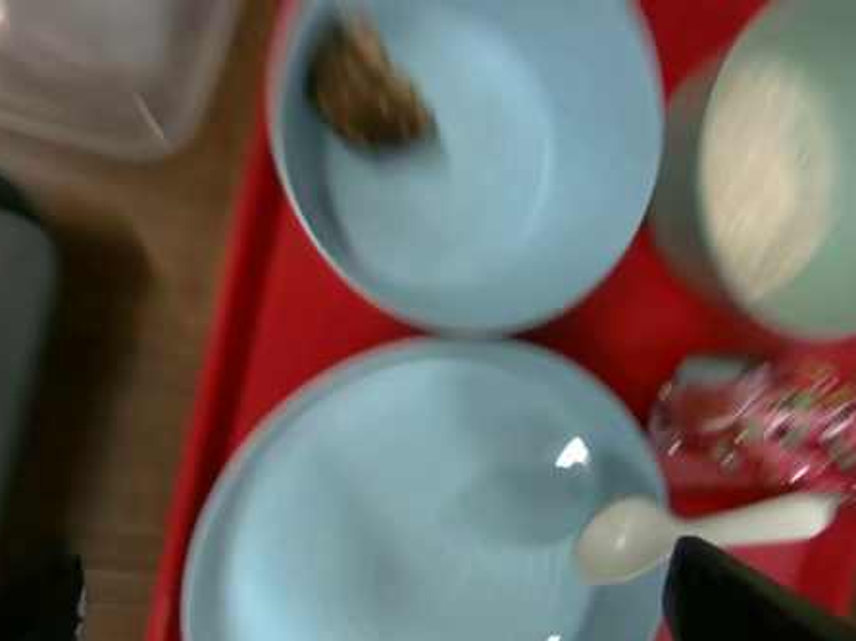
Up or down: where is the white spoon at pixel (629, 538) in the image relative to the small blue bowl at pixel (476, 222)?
down
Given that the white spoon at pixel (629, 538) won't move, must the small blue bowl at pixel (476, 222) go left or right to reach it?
right
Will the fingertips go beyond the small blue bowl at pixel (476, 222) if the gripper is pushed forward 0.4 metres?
yep
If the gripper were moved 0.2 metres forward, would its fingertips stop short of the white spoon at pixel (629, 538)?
nope
